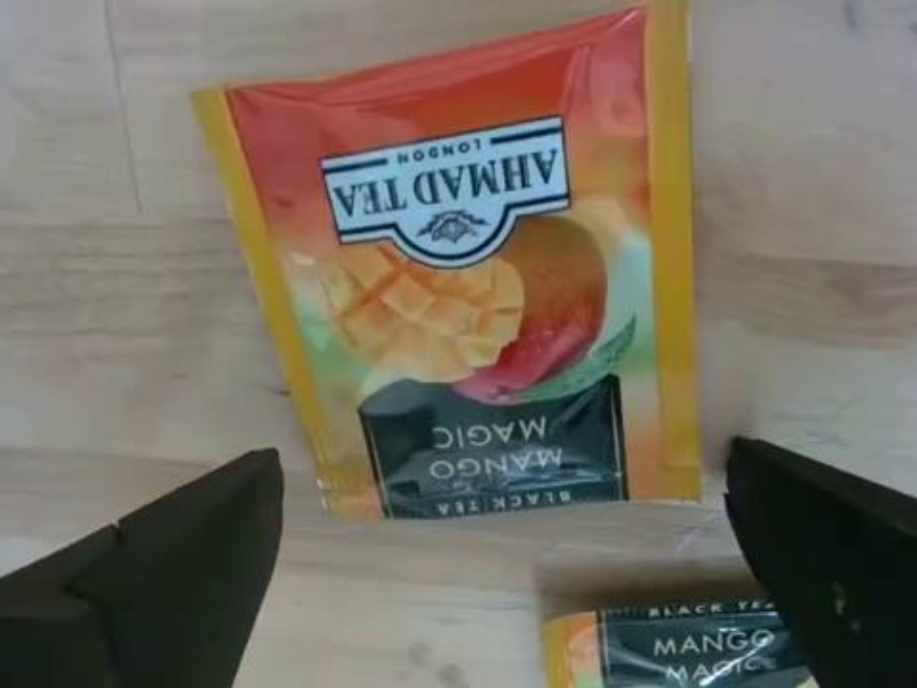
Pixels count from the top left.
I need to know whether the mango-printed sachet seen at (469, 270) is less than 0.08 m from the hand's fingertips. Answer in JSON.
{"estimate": true}
